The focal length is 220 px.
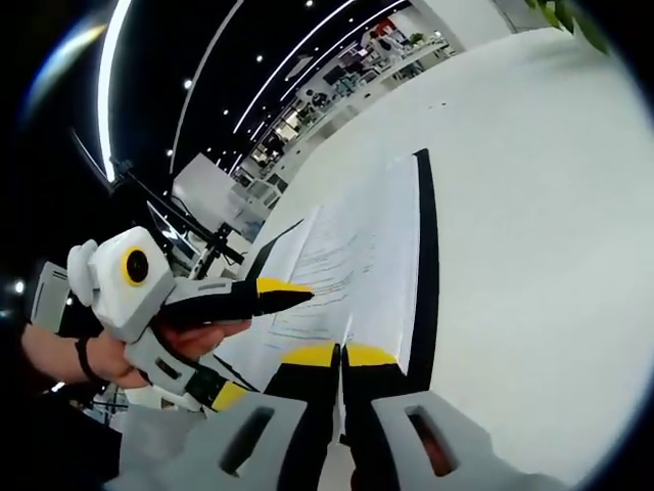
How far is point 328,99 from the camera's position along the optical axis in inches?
187.45

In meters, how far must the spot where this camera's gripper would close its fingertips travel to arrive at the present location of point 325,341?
0.046

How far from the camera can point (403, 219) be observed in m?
0.194

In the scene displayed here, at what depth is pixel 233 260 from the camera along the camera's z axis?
0.751 metres

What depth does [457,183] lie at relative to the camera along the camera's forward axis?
172mm

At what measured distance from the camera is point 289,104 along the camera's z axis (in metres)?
4.774

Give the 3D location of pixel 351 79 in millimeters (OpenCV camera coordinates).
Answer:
(399, -4353, 4226)

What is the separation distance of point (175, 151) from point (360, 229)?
442.6cm

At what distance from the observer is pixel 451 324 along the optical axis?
0.365 feet

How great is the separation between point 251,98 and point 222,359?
5.945 meters

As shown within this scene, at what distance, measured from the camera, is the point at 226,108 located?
145.44 inches

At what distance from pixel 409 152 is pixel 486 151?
131 millimetres

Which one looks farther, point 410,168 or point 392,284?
point 410,168

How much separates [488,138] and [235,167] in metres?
5.970

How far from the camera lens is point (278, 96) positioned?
464.9 centimetres

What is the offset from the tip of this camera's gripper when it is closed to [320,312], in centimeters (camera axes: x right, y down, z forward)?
(-1.8, -0.4, 7.2)

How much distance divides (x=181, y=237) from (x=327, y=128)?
2854 millimetres

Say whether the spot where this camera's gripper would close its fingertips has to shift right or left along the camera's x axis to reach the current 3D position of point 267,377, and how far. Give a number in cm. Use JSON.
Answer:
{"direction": "left", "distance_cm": 7.6}

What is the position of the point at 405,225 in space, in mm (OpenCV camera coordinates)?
(63, -22, 186)

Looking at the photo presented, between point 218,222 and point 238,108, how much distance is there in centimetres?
292.6

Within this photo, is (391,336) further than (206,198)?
No

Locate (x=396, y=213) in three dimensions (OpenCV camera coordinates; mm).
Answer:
(61, -37, 206)

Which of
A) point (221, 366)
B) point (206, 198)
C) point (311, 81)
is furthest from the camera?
point (311, 81)

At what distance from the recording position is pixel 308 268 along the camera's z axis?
0.270 m

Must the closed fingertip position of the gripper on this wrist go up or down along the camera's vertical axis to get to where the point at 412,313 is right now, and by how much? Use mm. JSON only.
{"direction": "up", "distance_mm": 20}

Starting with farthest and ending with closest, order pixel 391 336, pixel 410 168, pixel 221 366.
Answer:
pixel 221 366 > pixel 410 168 > pixel 391 336

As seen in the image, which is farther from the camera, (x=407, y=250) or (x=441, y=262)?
(x=407, y=250)
